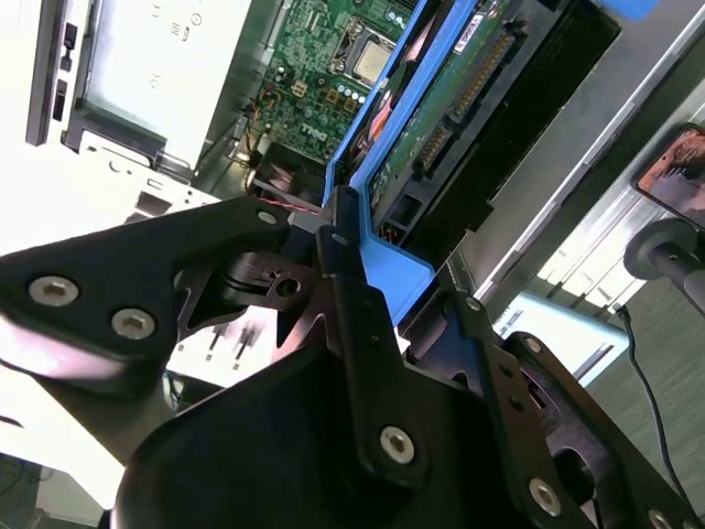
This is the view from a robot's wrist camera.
**Question:** How far apart, point to point, are the surface at (136, 389) and the surface at (609, 376)?
Options: 211 cm | 107 cm
**Answer:** 211 cm

**Question:** For this photo, is the surface at (136, 389) or the surface at (538, 92) closer to the camera?
Options: the surface at (538, 92) | the surface at (136, 389)
**Answer:** the surface at (136, 389)

**Question:** Hey, which is nearer the camera, the surface at (82, 324) or the surface at (578, 165)?
Options: the surface at (578, 165) | the surface at (82, 324)
**Answer:** the surface at (82, 324)

**Question:** what is distance between the surface at (82, 324) and the surface at (423, 461)
Options: 6 cm | 12 cm | 25 cm
**Answer:** 6 cm

**Question:** Please tell me whether the surface at (423, 461) or the surface at (609, 376) is farther from the camera.
Options: the surface at (609, 376) | the surface at (423, 461)
**Answer:** the surface at (609, 376)

